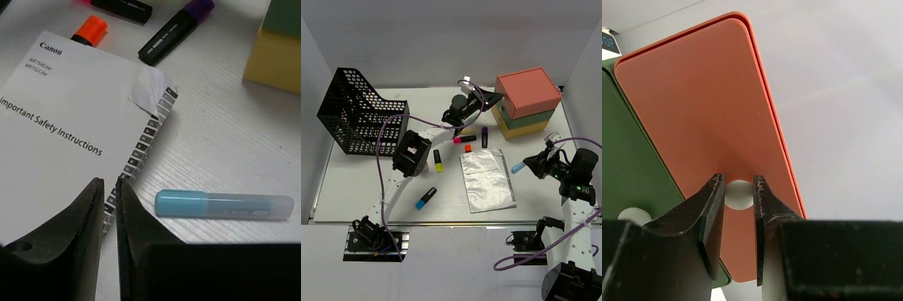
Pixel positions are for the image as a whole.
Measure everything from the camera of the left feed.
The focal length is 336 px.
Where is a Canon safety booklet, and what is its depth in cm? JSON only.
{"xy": [47, 144], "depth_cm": 32.9}
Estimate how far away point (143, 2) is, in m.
0.41
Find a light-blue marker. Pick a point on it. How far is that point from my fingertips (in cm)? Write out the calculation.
Where the fingertips would meet: pixel (109, 187), depth ≈ 14.9 cm
Light-blue marker: pixel (222, 205), depth ≈ 29.0 cm
Forward = object depth - fingertip depth = 29.0 - 14.9 = 14.1 cm
Right of the fingertips ≈ 9.1 cm
Down from the fingertips ≈ 3.2 cm
Distance = √(forward² + right² + down²) = √(14.1² + 9.1² + 3.2²) = 17.1 cm
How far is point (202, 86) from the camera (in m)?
0.36
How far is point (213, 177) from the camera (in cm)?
31.8
